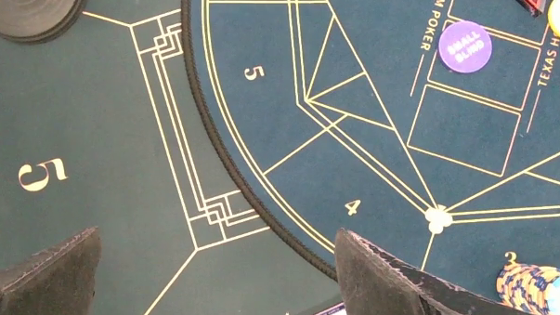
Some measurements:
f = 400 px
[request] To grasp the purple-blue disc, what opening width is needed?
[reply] 47 mm
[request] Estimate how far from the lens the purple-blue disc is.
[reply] 357 mm
